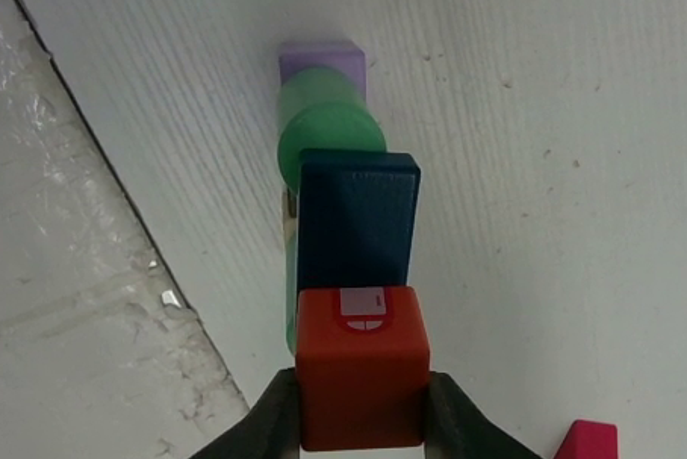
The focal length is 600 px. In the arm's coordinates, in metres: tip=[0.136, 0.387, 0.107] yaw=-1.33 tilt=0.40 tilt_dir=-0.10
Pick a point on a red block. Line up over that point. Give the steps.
Red block: at (360, 343)
Where the gripper would land: (372, 359)
Offset right in the image ≈ -0.004 m
Offset up in the image ≈ 0.012 m
Image right, in the arm's axes = (cos(yaw), sin(yaw)) = (cos(-1.33), sin(-1.33)) = (0.238, -0.971)
Image up, in the arm's axes = (-sin(yaw), cos(yaw)) = (0.971, 0.238)
Move = offset right × image right + offset up × image up = -0.004 × (0.238, -0.971) + 0.012 × (0.971, 0.238) = (0.011, 0.007) m
Target = tip + move = (0.136, 0.387) + (0.011, 0.007) = (0.147, 0.394) m
Distance to move = √(0.011² + 0.007²) = 0.013 m
Lined up to begin with (within 0.02 m)? 0.013 < 0.02, so yes
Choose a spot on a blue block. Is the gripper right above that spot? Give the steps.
Blue block: at (357, 196)
Where the gripper would land: (372, 359)
Offset right in the image ≈ -0.001 m
Offset up in the image ≈ 0.036 m
Image right, in the arm's axes = (cos(yaw), sin(yaw)) = (cos(-1.33), sin(-1.33)) = (0.238, -0.971)
Image up, in the arm's axes = (-sin(yaw), cos(yaw)) = (0.971, 0.238)
Move = offset right × image right + offset up × image up = -0.001 × (0.238, -0.971) + 0.036 × (0.971, 0.238) = (0.035, 0.010) m
Target = tip + move = (0.136, 0.387) + (0.035, 0.010) = (0.171, 0.397) m
Distance to move = √(0.035² + 0.010²) = 0.036 m
Lined up (within 0.02 m)? 0.036 ≥ 0.02, so no
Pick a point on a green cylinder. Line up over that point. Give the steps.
Green cylinder: at (324, 112)
Where the gripper would land: (372, 359)
Offset right in the image ≈ -0.008 m
Offset up in the image ≈ 0.054 m
Image right, in the arm's axes = (cos(yaw), sin(yaw)) = (cos(-1.33), sin(-1.33)) = (0.238, -0.971)
Image up, in the arm's axes = (-sin(yaw), cos(yaw)) = (0.971, 0.238)
Move = offset right × image right + offset up × image up = -0.008 × (0.238, -0.971) + 0.054 × (0.971, 0.238) = (0.051, 0.021) m
Target = tip + move = (0.136, 0.387) + (0.051, 0.021) = (0.187, 0.408) m
Distance to move = √(0.051² + 0.021²) = 0.055 m
Lined up to begin with (within 0.02 m)? 0.055 ≥ 0.02, so no
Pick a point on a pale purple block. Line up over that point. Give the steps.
Pale purple block: at (344, 58)
Where the gripper would land: (372, 359)
Offset right in the image ≈ 0.002 m
Offset up in the image ≈ 0.059 m
Image right, in the arm's axes = (cos(yaw), sin(yaw)) = (cos(-1.33), sin(-1.33)) = (0.238, -0.971)
Image up, in the arm's axes = (-sin(yaw), cos(yaw)) = (0.971, 0.238)
Move = offset right × image right + offset up × image up = 0.002 × (0.238, -0.971) + 0.059 × (0.971, 0.238) = (0.058, 0.012) m
Target = tip + move = (0.136, 0.387) + (0.058, 0.012) = (0.194, 0.399) m
Distance to move = √(0.058² + 0.012²) = 0.059 m
Lined up to begin with (within 0.02 m)? 0.059 ≥ 0.02, so no
